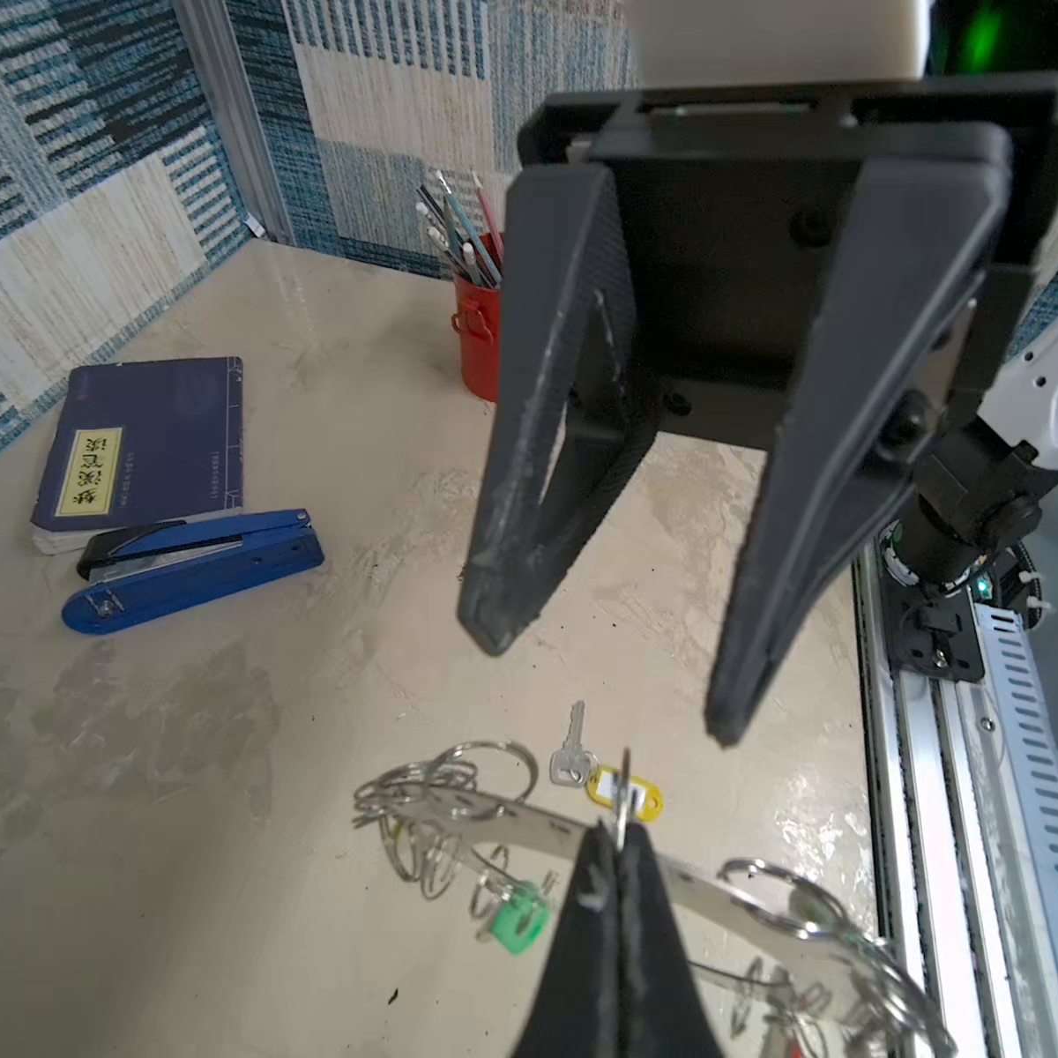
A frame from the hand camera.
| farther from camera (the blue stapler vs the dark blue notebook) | The dark blue notebook. |
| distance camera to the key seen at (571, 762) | 384 mm. |
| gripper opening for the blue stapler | 61 mm. |
